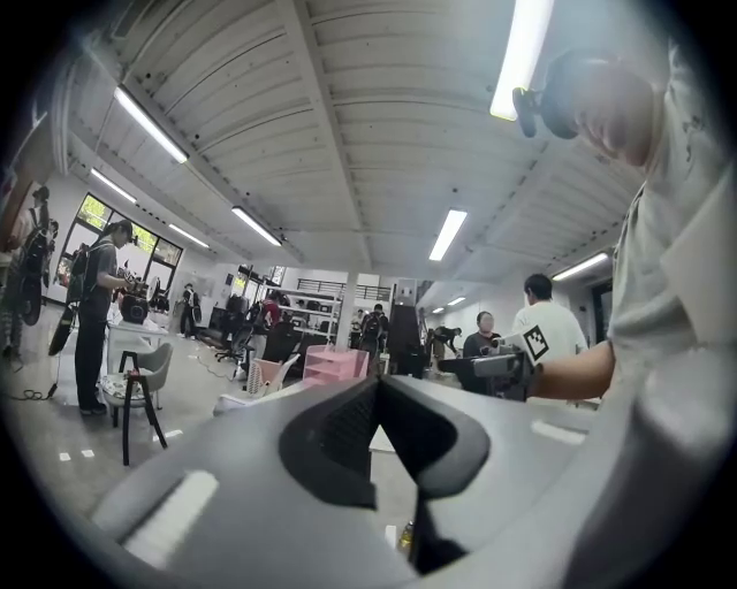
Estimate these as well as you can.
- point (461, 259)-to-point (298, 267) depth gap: 134cm
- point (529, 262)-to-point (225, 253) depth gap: 167cm
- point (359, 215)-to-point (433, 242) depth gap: 52cm
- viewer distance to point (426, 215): 233cm
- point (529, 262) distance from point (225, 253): 801cm
